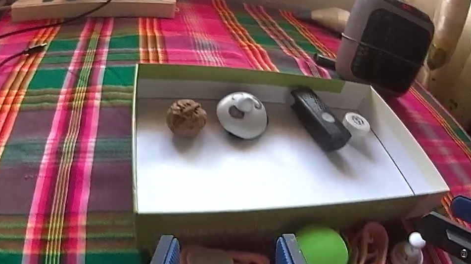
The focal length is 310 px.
First claim: the walnut near (186, 118) is nearer the camera than the power strip near (93, 3). Second claim: the power strip near (93, 3) is nearer the camera than the walnut near (186, 118). Which is false, the second claim or the first claim?
A) the second claim B) the first claim
A
Seen from the camera, does reaching the walnut near (186, 118) from its right put the hand between the power strip near (93, 3) and the walnut near (186, 118)?
A) no B) yes
A
If a sonar at the camera pinged, whose echo would come back first, the green ball near (321, 250) or the white dome near (242, 114)?
A) the white dome B) the green ball
B
If a depth image from this camera shows near things brighter, would the power strip near (93, 3) appear darker than the walnut near (186, 118)?
A) no B) yes
B
In image coordinates where y increases downward, which object has the smaller y value: the green ball near (321, 250) or the white cap near (356, 123)?
A) the green ball B) the white cap
B
